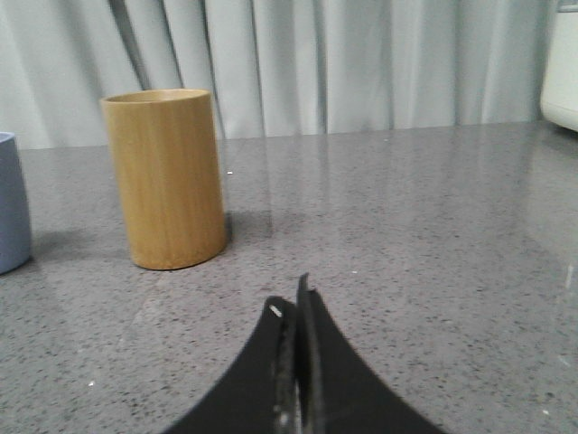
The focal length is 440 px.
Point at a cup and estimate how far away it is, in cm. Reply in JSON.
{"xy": [14, 216], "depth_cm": 35.9}
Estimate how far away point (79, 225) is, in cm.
45.3
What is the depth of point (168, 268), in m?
0.350
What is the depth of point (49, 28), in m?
0.716
